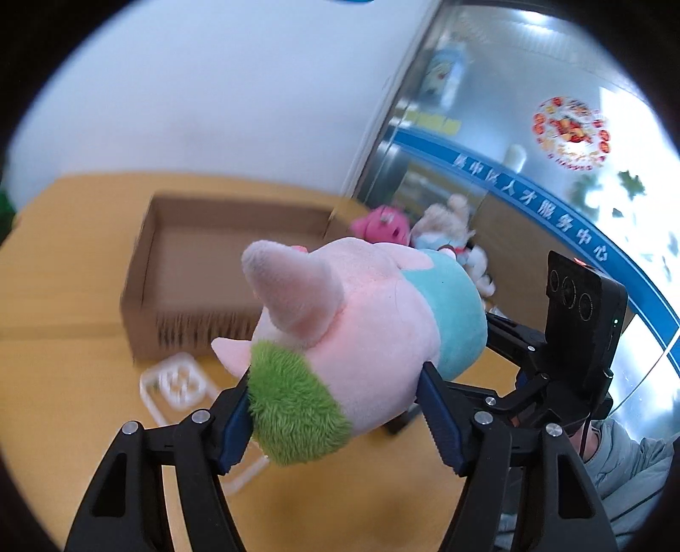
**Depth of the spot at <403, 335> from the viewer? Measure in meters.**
Approximately 0.103 m.

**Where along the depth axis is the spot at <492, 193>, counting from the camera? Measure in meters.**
Approximately 0.728 m.

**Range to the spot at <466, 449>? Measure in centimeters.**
Approximately 6.1 cm.

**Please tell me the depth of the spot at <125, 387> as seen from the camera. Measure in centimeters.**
Approximately 19.4 cm.

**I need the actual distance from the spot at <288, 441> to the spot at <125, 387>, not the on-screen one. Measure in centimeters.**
Approximately 24.1 cm.

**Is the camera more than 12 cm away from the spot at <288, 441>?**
No.

